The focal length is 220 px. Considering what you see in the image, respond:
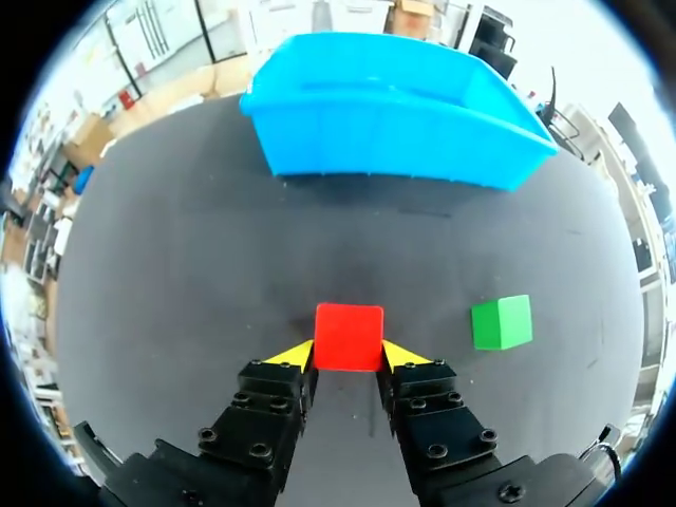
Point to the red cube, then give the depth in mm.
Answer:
(349, 336), 98 mm

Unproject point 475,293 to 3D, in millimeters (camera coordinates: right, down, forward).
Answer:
(89, 24, 135)

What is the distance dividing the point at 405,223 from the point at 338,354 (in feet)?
0.316

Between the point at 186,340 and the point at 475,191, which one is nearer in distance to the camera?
the point at 186,340

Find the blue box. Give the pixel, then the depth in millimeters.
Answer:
(391, 127), 114 millimeters

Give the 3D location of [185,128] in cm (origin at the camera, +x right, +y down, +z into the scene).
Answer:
(-19.7, -15.8, 18.2)

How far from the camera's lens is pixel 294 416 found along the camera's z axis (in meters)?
0.063

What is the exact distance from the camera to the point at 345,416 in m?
0.107

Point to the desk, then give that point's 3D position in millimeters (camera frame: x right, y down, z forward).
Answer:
(160,318), at (-138, 44, 116)

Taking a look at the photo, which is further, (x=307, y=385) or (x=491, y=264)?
(x=491, y=264)

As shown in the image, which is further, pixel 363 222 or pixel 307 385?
pixel 363 222

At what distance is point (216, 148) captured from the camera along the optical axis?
0.168 meters

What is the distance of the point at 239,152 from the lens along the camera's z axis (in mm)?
166

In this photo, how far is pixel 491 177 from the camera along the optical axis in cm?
15.1

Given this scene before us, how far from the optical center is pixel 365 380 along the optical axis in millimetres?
116

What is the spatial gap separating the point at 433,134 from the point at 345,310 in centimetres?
11.6

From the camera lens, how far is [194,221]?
0.465 ft

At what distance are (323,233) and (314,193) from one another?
1.30 inches

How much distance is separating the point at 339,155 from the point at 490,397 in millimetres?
202

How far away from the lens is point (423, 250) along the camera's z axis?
14.3cm
